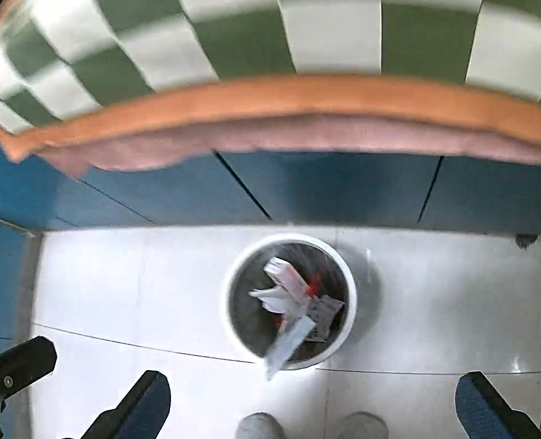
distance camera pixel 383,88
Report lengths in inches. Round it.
11 in.

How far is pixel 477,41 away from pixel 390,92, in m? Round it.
0.10 m.

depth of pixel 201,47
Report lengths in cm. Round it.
28 cm.

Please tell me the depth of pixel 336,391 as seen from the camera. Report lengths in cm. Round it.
76 cm.

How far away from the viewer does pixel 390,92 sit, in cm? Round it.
29 cm.

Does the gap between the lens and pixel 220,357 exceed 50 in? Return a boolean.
False

